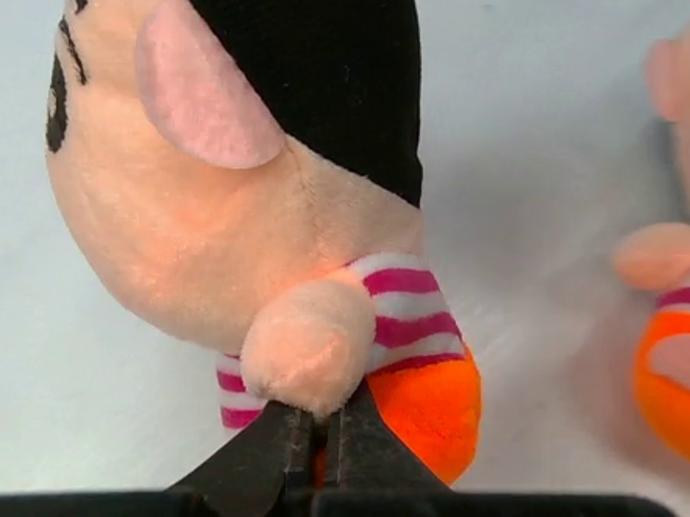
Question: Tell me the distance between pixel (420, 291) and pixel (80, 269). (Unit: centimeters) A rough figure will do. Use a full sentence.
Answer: Pixel (420, 291) and pixel (80, 269) sit about 23 cm from each other.

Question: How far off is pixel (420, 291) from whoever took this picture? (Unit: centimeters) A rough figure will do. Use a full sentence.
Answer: Pixel (420, 291) sits 14 cm from the camera.

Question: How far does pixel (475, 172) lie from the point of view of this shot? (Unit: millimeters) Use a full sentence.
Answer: Along the camera's viewing axis, pixel (475, 172) is 293 mm out.

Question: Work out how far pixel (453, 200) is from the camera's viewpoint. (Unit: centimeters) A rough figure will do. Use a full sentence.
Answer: The estimated depth of pixel (453, 200) from the camera is 29 cm.

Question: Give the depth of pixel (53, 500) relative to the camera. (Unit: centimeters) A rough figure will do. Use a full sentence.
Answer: From the lens, pixel (53, 500) is about 3 cm away.

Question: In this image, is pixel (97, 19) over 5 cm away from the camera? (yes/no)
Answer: yes

